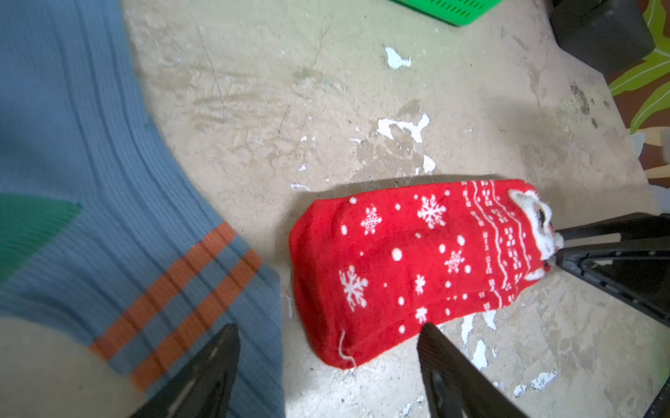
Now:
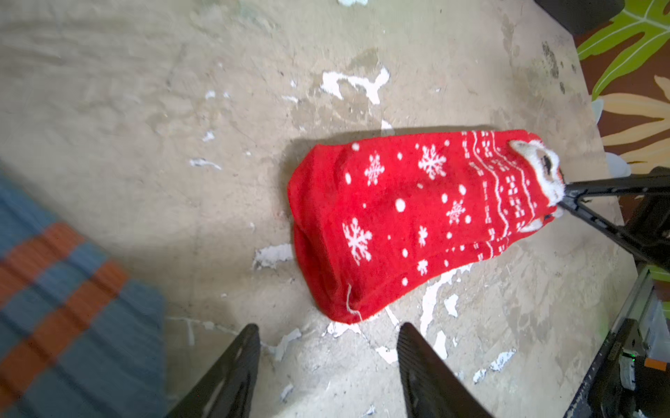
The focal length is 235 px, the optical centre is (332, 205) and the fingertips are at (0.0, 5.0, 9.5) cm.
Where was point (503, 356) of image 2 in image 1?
[544, 377]
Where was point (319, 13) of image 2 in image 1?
[375, 76]
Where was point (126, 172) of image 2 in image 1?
[255, 191]
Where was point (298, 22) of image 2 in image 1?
[361, 84]
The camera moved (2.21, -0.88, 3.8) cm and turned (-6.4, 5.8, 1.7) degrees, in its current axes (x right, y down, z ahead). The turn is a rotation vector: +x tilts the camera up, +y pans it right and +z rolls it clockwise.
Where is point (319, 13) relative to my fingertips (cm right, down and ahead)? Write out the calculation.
Same point in image 1: (375, 76)
Lens distortion: small
With the camera's turn undone = (375, 76) rotated by (6.4, -5.8, -1.7) degrees = (349, 40)
Parallax in x = 349 − 319 = 30 px
Pixels from centre = 349 − 332 = 17 px
Depth = (focal length × move right − pixels from centre × move ahead) ÷ parallax = (235 × 2.21 − 17 × 3.8) ÷ 30 = (519.35 − 64.6) ÷ 30 = 454.75 ÷ 30 = 15.2 cm
Right of the camera ≈ -0.9 cm
Down from the camera ≈ -11.7 cm
Offset = (right, down, depth) − fingertips = (-0.9, -11.7, 15.2) − (0.0, 5.0, 9.5) = (-0.9, -16.7, 5.7) cm
Between the fingers? no
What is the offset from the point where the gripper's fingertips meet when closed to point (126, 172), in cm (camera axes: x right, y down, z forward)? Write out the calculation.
Same point in image 1: (255, 191)
Lens distortion: small
With the camera's turn undone = (255, 191) rotated by (6.4, -5.8, -1.7) degrees = (226, 166)
Parallax in x = 226 − 126 = 100 px
Pixels from centre = 226 − 332 = -106 px
Depth = (focal length × move right − pixels from centre × move ahead) ÷ parallax = (235 × 2.21 − (-106) × 3.8) ÷ 100 = (519.35 − (-402.8)) ÷ 100 = 922.15 ÷ 100 = 9.2 cm
Right of the camera = (x − centre x) × depth ÷ focal length = (126 − 332) × 9.2 ÷ 235 = -8.1 cm
Down from the camera = (y − centre y) × depth ÷ focal length = (172 − 205) × 9.2 ÷ 235 = -1.3 cm
Offset = (right, down, depth) − fingertips = (-8.1, -1.3, 9.2) − (0.0, 5.0, 9.5) = (-8.1, -6.3, -0.3) cm
Between the fingers? no
